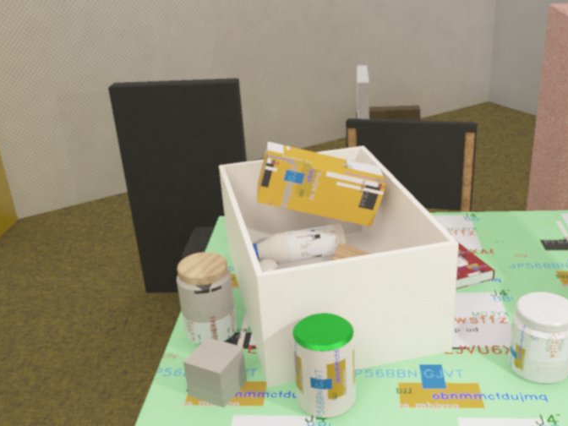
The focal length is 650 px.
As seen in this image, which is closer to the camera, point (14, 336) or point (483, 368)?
point (483, 368)

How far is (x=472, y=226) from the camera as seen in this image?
121.6 cm

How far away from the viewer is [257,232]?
3.861ft

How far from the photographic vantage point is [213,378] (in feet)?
2.652

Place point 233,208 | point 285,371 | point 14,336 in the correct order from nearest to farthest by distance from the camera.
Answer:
1. point 285,371
2. point 233,208
3. point 14,336

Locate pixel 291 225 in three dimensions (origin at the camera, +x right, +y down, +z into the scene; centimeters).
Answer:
(1.3, 2.2, 118.5)

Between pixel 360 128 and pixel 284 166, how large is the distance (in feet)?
3.936

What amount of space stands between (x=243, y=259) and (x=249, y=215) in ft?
0.777

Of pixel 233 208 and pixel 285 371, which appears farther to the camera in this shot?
pixel 233 208

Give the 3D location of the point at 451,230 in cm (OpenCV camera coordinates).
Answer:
(31.4, 3.2, 120.9)

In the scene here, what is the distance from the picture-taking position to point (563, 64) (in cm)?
203.6

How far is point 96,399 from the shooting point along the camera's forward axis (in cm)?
225.2

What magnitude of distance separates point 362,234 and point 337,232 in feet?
0.334

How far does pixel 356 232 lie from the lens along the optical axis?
122.0 cm

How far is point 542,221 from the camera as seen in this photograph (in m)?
1.216

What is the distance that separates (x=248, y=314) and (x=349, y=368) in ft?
0.825

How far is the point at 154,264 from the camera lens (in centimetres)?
277.9
